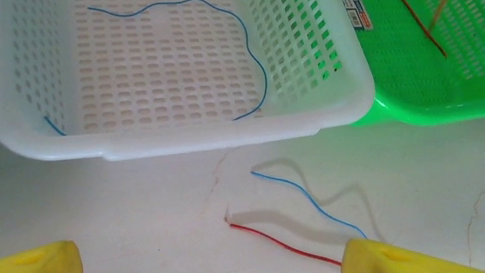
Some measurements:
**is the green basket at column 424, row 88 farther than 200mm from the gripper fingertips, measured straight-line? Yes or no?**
yes

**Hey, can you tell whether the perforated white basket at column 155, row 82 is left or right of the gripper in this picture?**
left

